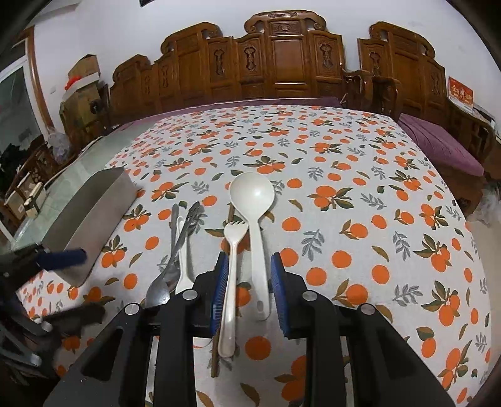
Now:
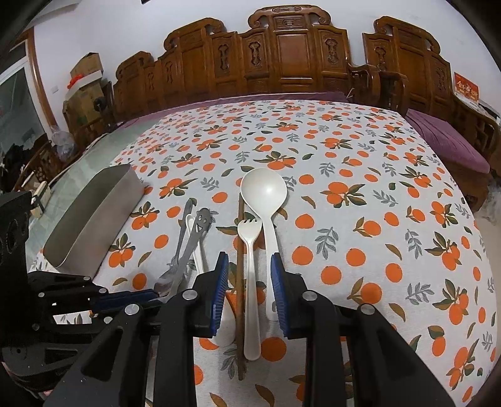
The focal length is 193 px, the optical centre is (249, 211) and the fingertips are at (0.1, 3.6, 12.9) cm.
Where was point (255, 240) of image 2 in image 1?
[239, 242]
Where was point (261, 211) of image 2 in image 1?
[249, 214]
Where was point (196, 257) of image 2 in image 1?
[181, 259]
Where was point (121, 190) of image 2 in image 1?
[115, 192]
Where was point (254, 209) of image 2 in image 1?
[241, 212]
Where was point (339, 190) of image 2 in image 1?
[327, 193]
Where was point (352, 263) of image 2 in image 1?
[337, 265]
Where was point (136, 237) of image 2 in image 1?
[128, 238]
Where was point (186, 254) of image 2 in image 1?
[174, 255]
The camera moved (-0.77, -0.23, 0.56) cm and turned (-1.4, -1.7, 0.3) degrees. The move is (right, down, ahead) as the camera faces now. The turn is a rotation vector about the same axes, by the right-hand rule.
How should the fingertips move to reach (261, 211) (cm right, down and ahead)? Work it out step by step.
Same point in image 1: (249, 214)
Lens distortion: small
Without the rotation = (249, 214) rotated by (1.4, 1.7, -0.3) degrees = (255, 209)
Shift in x = 255 - 261 = -6 px, too small to triangulate
Depth ~ 21.2 cm
Right of the camera = (x - centre x) * depth / focal length = (261 - 249) * 21.2 / 193 = 1.3 cm
Down from the camera = (y - centre y) * depth / focal length = (211 - 211) * 21.2 / 193 = 0.0 cm
From the fingertips = (right, down, depth) - fingertips = (1.3, 0.0, 21.2) - (0.1, 3.6, 12.9) = (1.2, -3.6, 8.3) cm
Would closing now pinch that exact spot? no
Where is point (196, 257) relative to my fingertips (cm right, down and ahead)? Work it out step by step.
Same point in image 1: (181, 259)
Lens distortion: small
Without the rotation = (181, 259) rotated by (1.4, 1.7, -0.3) degrees = (188, 254)
Shift in x = 188 - 196 = -8 px, too small to triangulate
Depth ~ 19.4 cm
Right of the camera ~ -5.6 cm
Down from the camera ~ 4.9 cm
From the fingertips = (right, down, depth) - fingertips = (-5.6, 4.9, 19.4) - (0.1, 3.6, 12.9) = (-5.7, 1.3, 6.5) cm
Would closing now pinch that exact spot? no
